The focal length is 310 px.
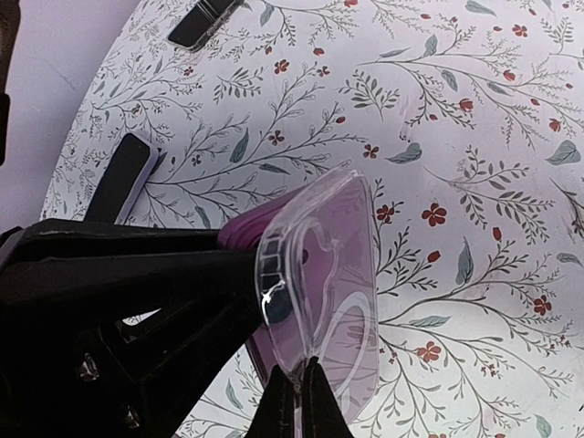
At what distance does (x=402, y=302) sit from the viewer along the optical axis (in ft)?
0.657

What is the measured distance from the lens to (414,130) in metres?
0.219

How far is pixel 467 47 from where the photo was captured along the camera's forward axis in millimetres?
213

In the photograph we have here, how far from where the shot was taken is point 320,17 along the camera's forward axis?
0.902ft

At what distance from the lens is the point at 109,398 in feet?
0.204

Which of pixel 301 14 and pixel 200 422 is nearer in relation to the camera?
pixel 200 422

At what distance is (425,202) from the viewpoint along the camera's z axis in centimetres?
20.8

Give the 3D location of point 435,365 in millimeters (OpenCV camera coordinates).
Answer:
(98, 101, 182)

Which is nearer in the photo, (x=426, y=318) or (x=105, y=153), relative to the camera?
(x=426, y=318)

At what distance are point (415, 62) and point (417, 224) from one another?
0.456 feet

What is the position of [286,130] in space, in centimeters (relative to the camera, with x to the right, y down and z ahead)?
(-0.5, -7.5, 26.1)

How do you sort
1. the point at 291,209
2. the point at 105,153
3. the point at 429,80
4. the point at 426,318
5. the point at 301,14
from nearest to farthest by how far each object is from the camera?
the point at 291,209
the point at 426,318
the point at 429,80
the point at 301,14
the point at 105,153

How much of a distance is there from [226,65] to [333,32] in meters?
0.121

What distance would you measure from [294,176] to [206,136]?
10.9 centimetres

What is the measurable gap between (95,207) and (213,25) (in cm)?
26.5

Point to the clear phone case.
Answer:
(320, 265)

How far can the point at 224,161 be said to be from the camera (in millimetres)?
279

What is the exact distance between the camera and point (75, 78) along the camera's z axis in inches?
18.08

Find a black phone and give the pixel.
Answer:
(128, 178)
